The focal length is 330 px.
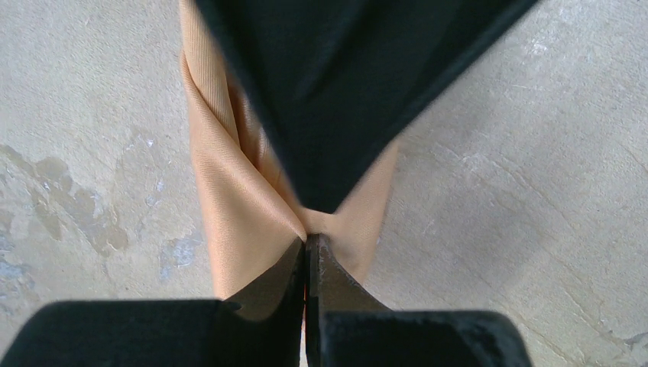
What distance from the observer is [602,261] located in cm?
14.4

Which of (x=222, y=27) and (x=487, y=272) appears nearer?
(x=222, y=27)

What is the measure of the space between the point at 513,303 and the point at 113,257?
20.8 cm

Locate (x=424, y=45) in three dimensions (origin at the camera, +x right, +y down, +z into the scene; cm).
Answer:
(1.8, -2.6, 6.1)

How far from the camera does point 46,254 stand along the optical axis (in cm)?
18.2

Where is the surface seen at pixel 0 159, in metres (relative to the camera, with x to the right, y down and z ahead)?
(-0.163, -0.014, 0.162)

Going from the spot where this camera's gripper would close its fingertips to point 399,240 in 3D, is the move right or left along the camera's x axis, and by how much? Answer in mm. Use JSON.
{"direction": "right", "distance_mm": 40}

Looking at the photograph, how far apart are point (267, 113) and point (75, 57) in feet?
0.40

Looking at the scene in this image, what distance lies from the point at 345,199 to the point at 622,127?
0.374 feet

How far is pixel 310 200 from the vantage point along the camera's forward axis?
0.09 meters

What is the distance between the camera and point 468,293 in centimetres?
15.8

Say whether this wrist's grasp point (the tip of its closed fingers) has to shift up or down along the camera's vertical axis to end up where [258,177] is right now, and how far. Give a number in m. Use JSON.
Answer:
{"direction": "up", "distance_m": 0.029}

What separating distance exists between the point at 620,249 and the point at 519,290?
4.4 centimetres

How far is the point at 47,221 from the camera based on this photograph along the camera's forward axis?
0.567ft

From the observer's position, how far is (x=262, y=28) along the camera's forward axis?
5.8 centimetres

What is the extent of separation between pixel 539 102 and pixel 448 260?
76mm

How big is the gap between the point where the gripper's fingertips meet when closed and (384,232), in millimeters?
34

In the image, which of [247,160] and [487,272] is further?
[487,272]

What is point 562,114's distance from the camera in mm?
123

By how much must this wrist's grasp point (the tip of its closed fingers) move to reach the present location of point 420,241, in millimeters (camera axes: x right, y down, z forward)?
(50, 0, 2)

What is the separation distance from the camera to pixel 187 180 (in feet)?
0.50

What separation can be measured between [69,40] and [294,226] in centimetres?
12.1

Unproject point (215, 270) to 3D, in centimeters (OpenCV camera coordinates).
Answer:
(-4.9, 3.7, 14.3)

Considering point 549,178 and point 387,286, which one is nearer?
point 549,178

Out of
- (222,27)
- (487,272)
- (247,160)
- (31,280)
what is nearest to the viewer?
(222,27)

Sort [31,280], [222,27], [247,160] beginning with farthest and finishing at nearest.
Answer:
1. [31,280]
2. [247,160]
3. [222,27]

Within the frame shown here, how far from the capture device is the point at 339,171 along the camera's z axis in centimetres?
8.2
